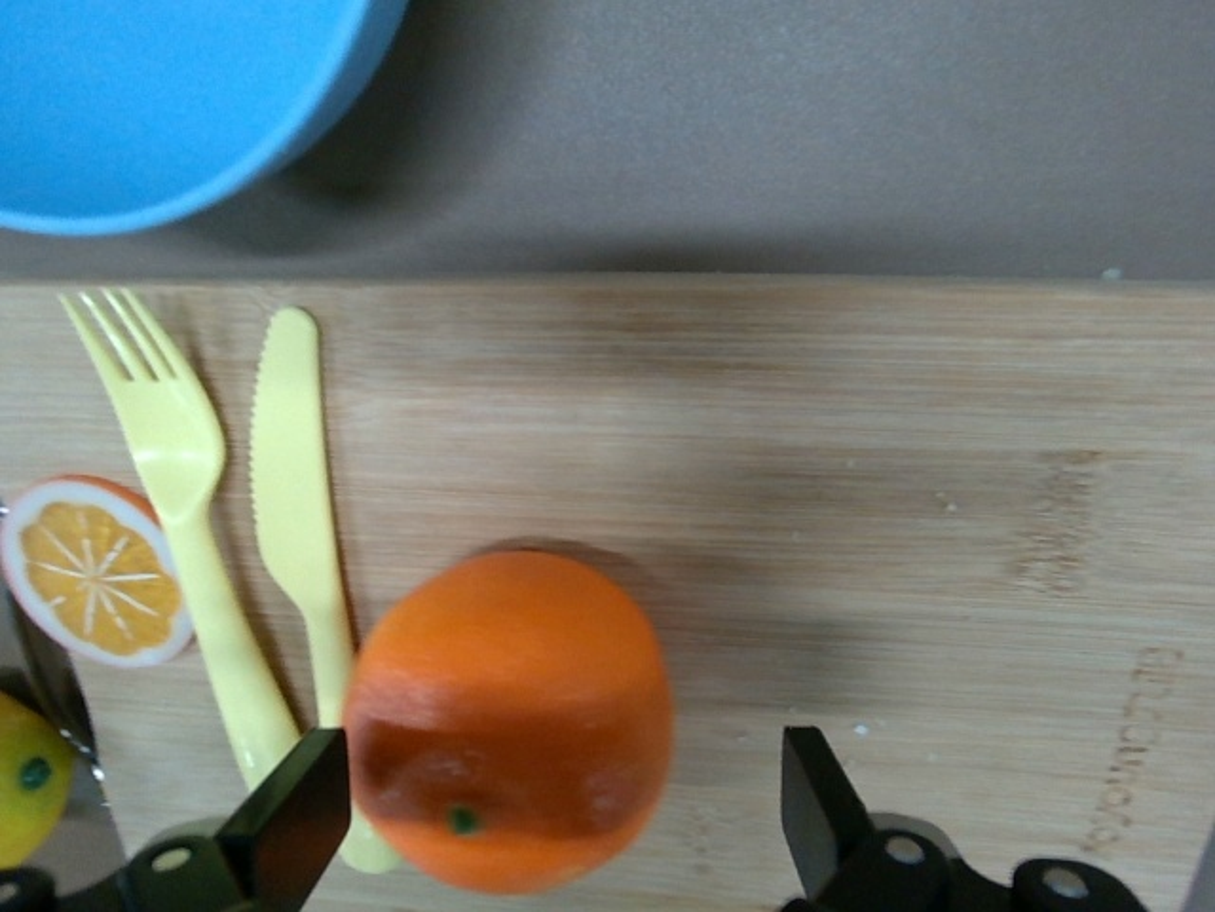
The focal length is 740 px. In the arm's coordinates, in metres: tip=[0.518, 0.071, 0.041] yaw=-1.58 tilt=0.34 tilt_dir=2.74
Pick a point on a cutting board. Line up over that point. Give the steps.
Cutting board: pixel (904, 513)
Where the gripper would land: (567, 742)
Offset right in the picture ≈ 0.076 m
Offset up in the picture ≈ 0.042 m
Picture right, in the arm's axes = (cos(yaw), sin(yaw)) = (cos(-1.58), sin(-1.58)) = (-0.009, -1.000)
Picture up, in the arm's axes = (-sin(yaw), cos(yaw)) = (1.000, -0.009)
Move = offset right × picture right + offset up × picture up = 0.076 × (-0.009, -1.000) + 0.042 × (1.000, -0.009) = (0.041, -0.076) m
New position = tip + move = (0.518, 0.071) + (0.041, -0.076) = (0.559, -0.005) m
Distance to move = √(0.041² + (-0.076)²) = 0.086 m
Lined up already (within 0.02 m)? 0.086 ≥ 0.02, so no
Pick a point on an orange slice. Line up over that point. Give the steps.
Orange slice: pixel (86, 561)
Where the gripper would land: (567, 742)
Offset right in the picture ≈ -0.140 m
Offset up in the picture ≈ 0.020 m
Picture right, in the arm's axes = (cos(yaw), sin(yaw)) = (cos(-1.58), sin(-1.58)) = (-0.009, -1.000)
Picture up, in the arm's axes = (-sin(yaw), cos(yaw)) = (1.000, -0.009)
Move = offset right × picture right + offset up × picture up = -0.140 × (-0.009, -1.000) + 0.020 × (1.000, -0.009) = (0.021, 0.140) m
New position = tip + move = (0.518, 0.071) + (0.021, 0.140) = (0.539, 0.211) m
Distance to move = √(0.021² + 0.140²) = 0.142 m
Lined up already (within 0.02 m)? 0.142 ≥ 0.02, so no
